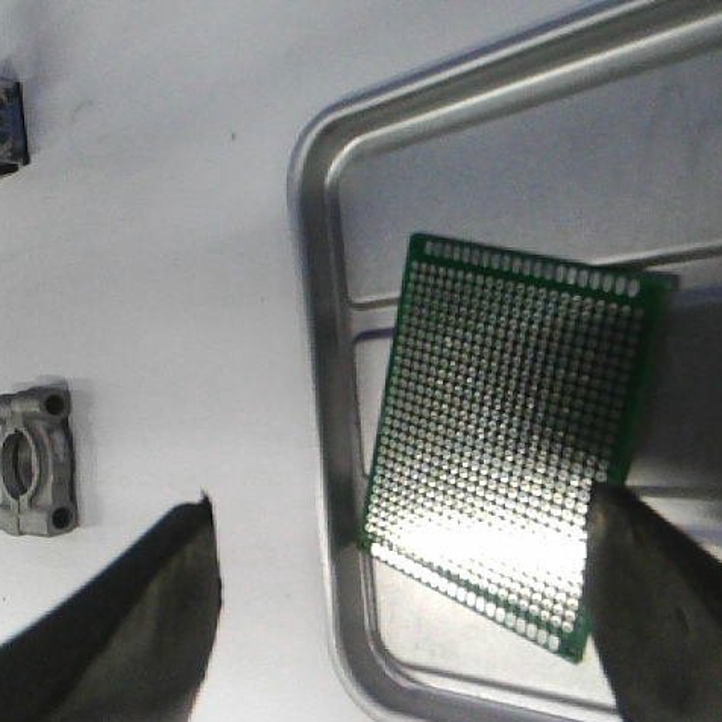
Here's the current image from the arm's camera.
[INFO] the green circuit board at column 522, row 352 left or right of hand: Right
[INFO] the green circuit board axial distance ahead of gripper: 4.9 cm
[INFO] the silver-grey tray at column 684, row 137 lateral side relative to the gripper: Right
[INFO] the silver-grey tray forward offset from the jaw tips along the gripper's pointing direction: 4.4 cm
